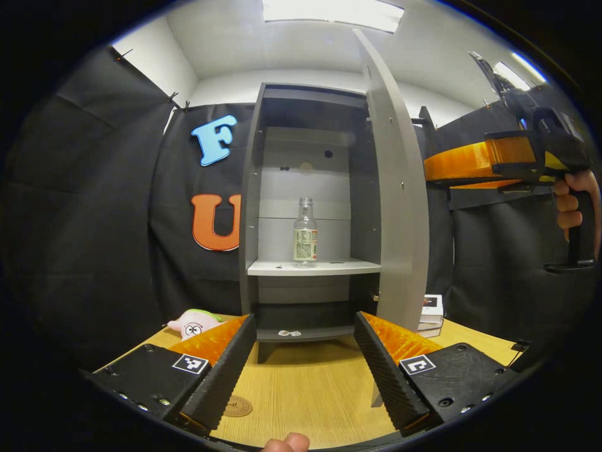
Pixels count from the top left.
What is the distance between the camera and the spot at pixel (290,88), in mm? 500mm
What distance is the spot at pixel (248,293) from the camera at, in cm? 43.0cm
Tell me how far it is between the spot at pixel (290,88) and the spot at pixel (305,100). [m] 0.070m
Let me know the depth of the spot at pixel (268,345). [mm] 551mm
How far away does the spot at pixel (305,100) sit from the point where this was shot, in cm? 52.4cm
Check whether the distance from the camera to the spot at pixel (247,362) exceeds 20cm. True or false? true
